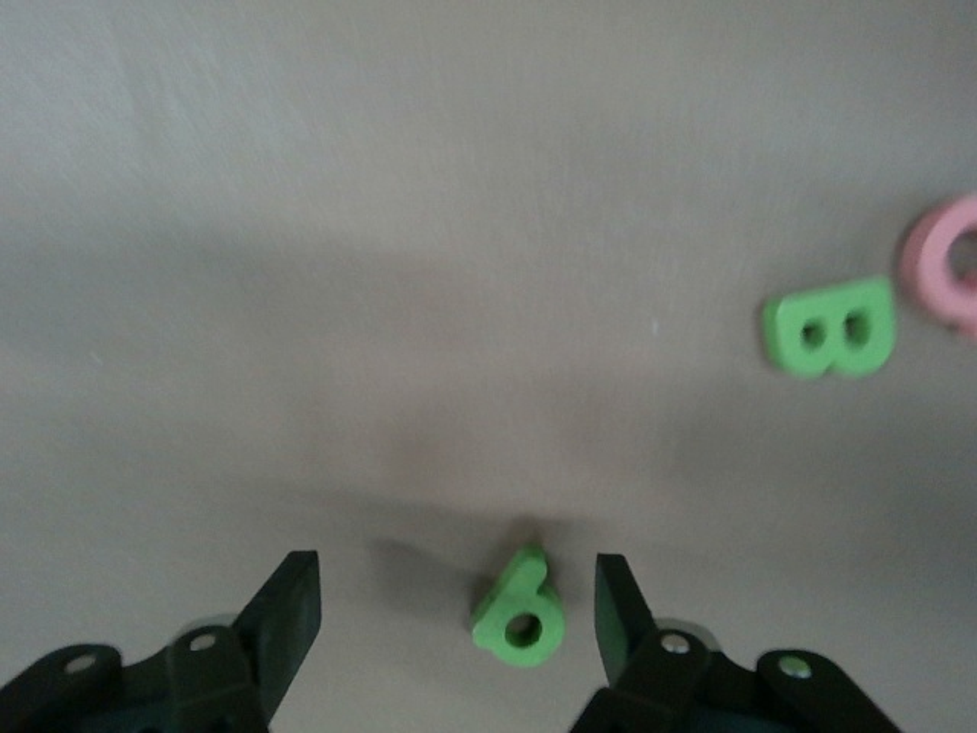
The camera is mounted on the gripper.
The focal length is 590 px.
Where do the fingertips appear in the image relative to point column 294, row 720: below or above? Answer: above
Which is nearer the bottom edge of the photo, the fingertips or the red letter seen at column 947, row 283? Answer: the fingertips
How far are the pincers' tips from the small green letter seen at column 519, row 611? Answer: 1.8 centimetres
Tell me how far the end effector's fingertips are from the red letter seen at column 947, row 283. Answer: 15.5 centimetres
